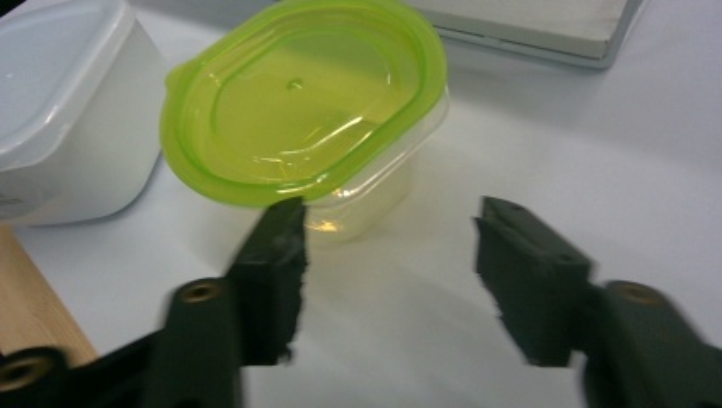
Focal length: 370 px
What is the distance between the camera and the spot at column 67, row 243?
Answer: Somewhere near 208 mm.
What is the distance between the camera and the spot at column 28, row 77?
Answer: Somewhere near 184 mm.
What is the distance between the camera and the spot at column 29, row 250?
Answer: Somewhere near 212 mm.
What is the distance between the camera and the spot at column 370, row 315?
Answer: Somewhere near 147 mm.
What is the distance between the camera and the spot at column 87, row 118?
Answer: Somewhere near 173 mm.
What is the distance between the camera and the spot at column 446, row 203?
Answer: Somewhere near 165 mm.
